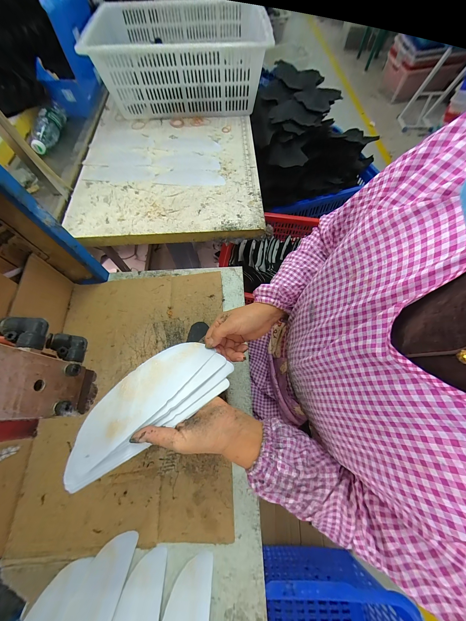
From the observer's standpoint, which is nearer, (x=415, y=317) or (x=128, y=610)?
(x=415, y=317)

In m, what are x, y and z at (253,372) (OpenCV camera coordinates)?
(0.058, 0.172, 0.588)

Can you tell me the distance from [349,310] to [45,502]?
607 millimetres

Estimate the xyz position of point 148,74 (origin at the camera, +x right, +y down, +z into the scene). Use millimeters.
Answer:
(-234, -653, 583)

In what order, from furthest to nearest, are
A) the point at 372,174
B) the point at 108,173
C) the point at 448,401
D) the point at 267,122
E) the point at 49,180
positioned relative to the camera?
1. the point at 372,174
2. the point at 267,122
3. the point at 108,173
4. the point at 49,180
5. the point at 448,401

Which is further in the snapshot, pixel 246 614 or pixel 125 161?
pixel 125 161

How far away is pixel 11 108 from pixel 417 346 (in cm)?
119.2

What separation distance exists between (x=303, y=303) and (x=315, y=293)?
0.032 m

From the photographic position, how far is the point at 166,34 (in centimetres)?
60.3

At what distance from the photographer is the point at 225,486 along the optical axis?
37.5 centimetres

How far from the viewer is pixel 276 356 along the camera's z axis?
481mm

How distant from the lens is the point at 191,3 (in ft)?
1.370

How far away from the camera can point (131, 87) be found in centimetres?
63.7

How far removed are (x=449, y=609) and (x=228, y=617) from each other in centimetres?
33.2

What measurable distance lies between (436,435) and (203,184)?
70.8cm

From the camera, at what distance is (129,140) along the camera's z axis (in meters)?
0.697

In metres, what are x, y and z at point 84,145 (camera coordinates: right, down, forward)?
(-0.483, -0.538, 0.686)

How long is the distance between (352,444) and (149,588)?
1.312 feet

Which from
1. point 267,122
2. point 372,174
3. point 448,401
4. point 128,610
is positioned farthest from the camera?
point 372,174

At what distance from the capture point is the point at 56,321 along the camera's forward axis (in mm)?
509

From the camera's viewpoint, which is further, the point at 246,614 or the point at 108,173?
the point at 108,173

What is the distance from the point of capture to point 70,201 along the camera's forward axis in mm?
605

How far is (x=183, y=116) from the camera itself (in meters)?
0.736
